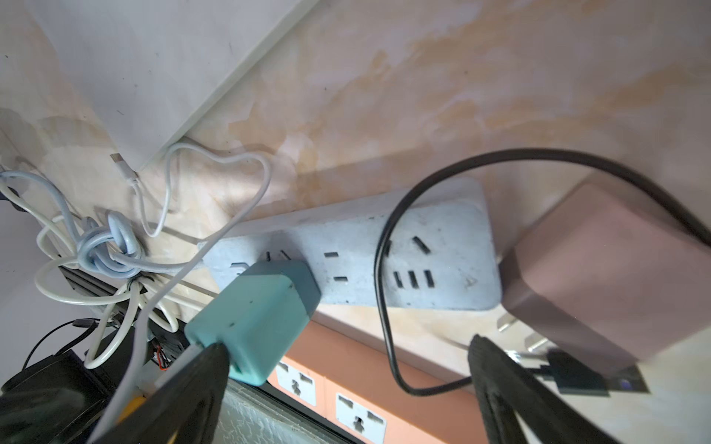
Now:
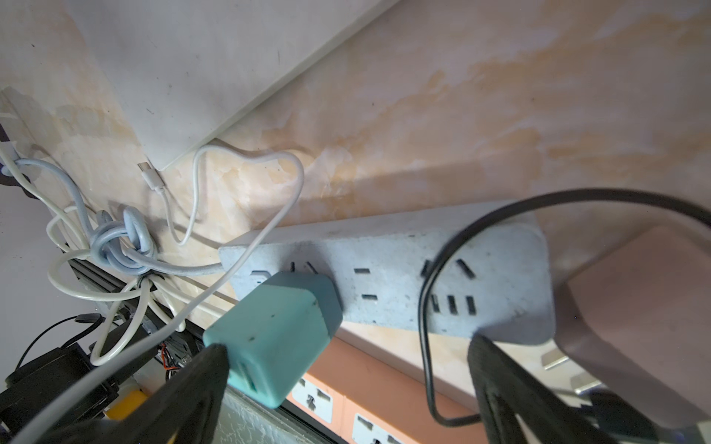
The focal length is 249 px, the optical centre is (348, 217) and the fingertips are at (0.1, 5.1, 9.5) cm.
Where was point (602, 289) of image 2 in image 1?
[538, 251]
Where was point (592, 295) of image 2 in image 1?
[533, 256]
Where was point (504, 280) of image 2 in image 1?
[455, 253]
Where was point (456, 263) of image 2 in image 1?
[412, 240]
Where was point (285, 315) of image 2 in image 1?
[262, 300]
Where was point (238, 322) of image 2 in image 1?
[219, 312]
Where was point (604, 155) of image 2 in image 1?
[534, 121]
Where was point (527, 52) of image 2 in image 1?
[456, 26]
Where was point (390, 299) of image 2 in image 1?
[359, 279]
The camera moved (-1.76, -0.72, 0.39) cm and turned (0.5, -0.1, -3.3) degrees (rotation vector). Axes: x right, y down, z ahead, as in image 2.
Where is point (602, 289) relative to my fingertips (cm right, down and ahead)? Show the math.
In image 1: (538, 251)
Lens distortion: small
With the camera's turn undone = (538, 251) rotated by (-0.5, 0.1, 3.3) degrees = (537, 264)
Shift in x = 537 - 602 = -65 px
Pixels from centre = 537 - 348 = 189 px
Depth = (focal length * move right - pixels from centre * move ahead) / shift = (249 * (-1.76) - 189 * 0.39) / (-65) = (-438.24 - 73.71) / (-65) = -511.95 / (-65) = 7.9 cm
Right of the camera ~ 8.1 cm
Down from the camera ~ 2.1 cm
Offset = (right, down, depth) - fingertips = (8.1, 2.1, 7.9) - (0.1, 5.1, 9.5) = (8.0, -3.0, -1.6) cm
If I closed now, would that point be between the fingertips? no
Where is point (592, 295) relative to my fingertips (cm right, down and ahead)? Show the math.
In image 1: (533, 256)
Lens distortion: small
With the camera's turn undone = (533, 256) rotated by (-0.5, 0.1, 3.3) degrees = (531, 269)
Shift in x = 531 - 592 = -61 px
Pixels from centre = 531 - 348 = 183 px
Depth = (focal length * move right - pixels from centre * move ahead) / shift = (249 * (-1.76) - 183 * 0.39) / (-61) = (-438.24 - 71.37) / (-61) = -509.61 / (-61) = 8.4 cm
Right of the camera = (x - centre x) * depth / focal length = (592 - 348) * 8.4 / 249 = 8.2 cm
Down from the camera = (y - centre y) * depth / focal length = (295 - 217) * 8.4 / 249 = 2.6 cm
Offset = (right, down, depth) - fingertips = (8.2, 2.6, 8.4) - (0.1, 5.1, 9.5) = (8.1, -2.5, -1.1) cm
If I closed now, would that point be between the fingertips? no
